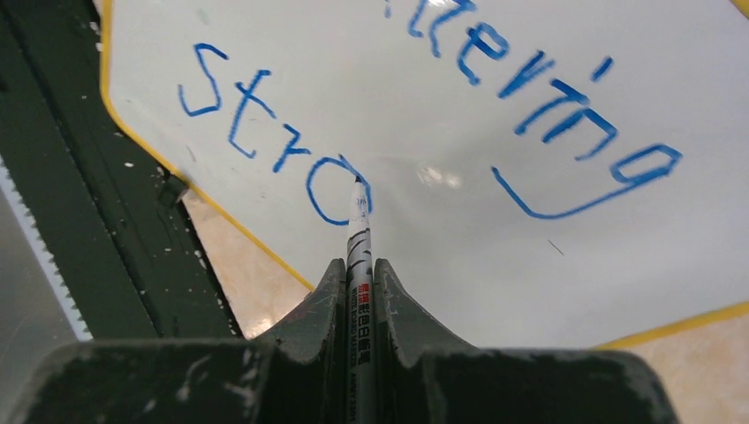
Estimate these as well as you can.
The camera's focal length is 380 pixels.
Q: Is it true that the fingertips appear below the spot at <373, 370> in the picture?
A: No
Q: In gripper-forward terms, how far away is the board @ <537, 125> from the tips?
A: 2.1 in
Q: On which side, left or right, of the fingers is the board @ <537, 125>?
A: Right
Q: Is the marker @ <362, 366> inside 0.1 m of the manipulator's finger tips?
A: Yes
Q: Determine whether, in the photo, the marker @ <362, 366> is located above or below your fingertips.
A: Below
